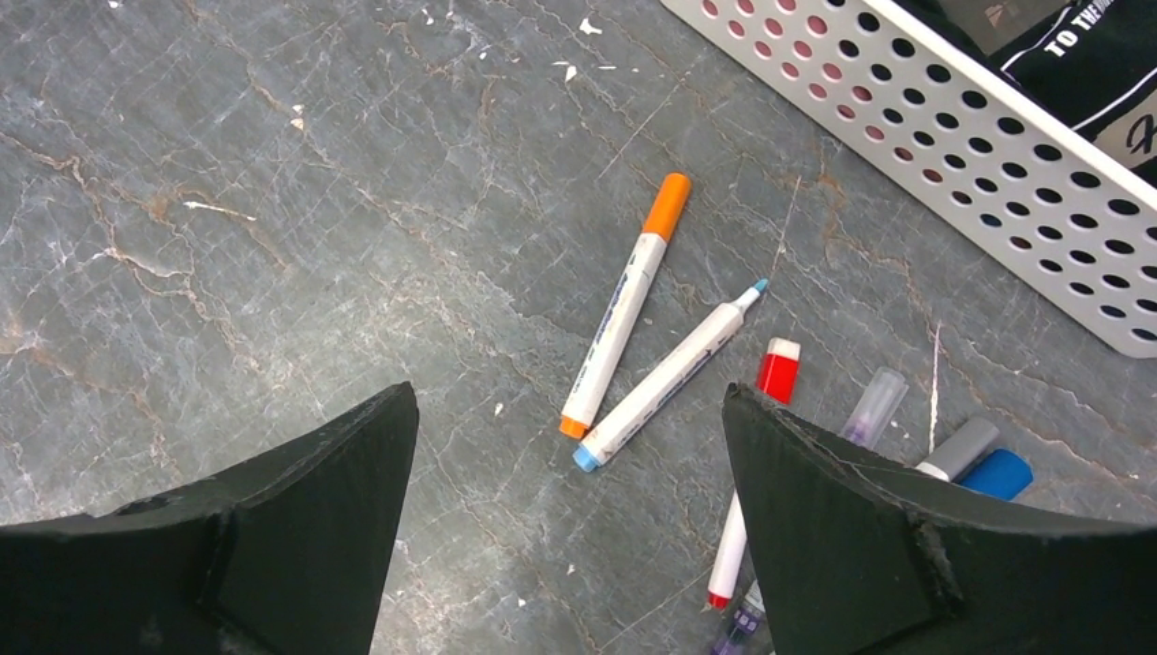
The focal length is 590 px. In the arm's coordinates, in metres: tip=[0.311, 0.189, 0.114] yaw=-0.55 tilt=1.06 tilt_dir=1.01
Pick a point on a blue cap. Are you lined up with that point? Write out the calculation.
Blue cap: at (584, 457)
Going straight down, the gripper lands at: (565, 409)
Error right in the picture ≈ 0.007 m
Error up in the picture ≈ -0.019 m
Picture right, in the arm's axes = (cos(yaw), sin(yaw)) = (cos(-0.55), sin(-0.55)) = (0.853, -0.523)
Picture up, in the arm's axes = (-sin(yaw), cos(yaw)) = (0.523, 0.853)
Move = error right × picture right + error up × picture up = 0.007 × (0.853, -0.523) + (-0.019) × (0.523, 0.853) = (-0.004, -0.020) m
Goal = tip + move = (0.311, 0.189) + (-0.004, -0.020) = (0.307, 0.169) m
Distance to move = √((-0.004)² + (-0.020)²) = 0.02040 m
Lined up (within 0.02 m)? 0.02040 ≥ 0.02, so no
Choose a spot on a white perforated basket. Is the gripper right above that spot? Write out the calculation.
White perforated basket: at (1049, 205)
Going straight down, the gripper lands at: (565, 409)
Error right in the picture ≈ 0.175 m
Error up in the picture ≈ 0.072 m
Picture right, in the arm's axes = (cos(yaw), sin(yaw)) = (cos(-0.55), sin(-0.55)) = (0.853, -0.523)
Picture up, in the arm's axes = (-sin(yaw), cos(yaw)) = (0.523, 0.853)
Move = error right × picture right + error up × picture up = 0.175 × (0.853, -0.523) + 0.072 × (0.523, 0.853) = (0.187, -0.030) m
Goal = tip + move = (0.311, 0.189) + (0.187, -0.030) = (0.498, 0.159) m
Distance to move = √(0.187² + (-0.030)²) = 0.189 m
Lined up (within 0.02 m)? 0.189 ≥ 0.02, so no
